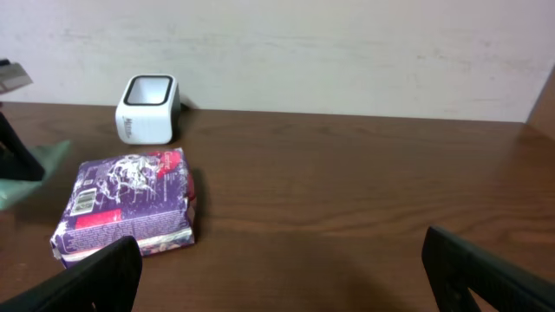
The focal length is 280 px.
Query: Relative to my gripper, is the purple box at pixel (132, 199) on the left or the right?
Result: left
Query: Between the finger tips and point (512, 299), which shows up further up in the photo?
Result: the finger tips
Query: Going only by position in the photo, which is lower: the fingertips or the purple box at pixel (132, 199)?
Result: the fingertips
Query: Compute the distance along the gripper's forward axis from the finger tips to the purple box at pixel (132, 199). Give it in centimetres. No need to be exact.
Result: 16 cm
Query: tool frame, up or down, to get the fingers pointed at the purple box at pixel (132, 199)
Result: down
